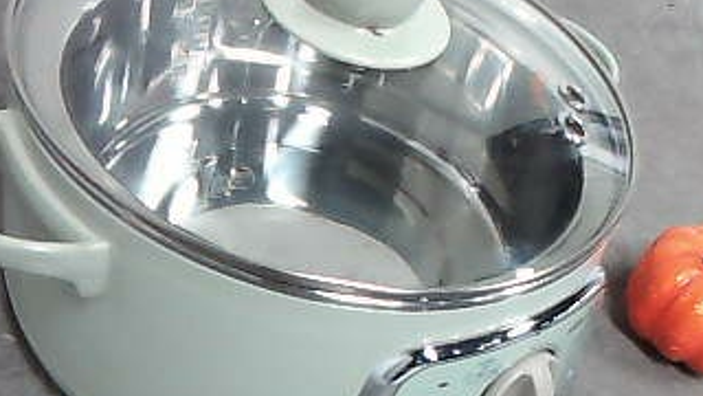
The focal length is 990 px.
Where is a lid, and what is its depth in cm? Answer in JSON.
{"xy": [462, 179], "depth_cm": 49.9}
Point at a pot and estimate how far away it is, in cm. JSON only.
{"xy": [317, 168], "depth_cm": 51.5}
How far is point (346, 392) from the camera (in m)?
0.343
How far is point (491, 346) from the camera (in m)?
0.346
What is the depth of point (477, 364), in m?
0.350
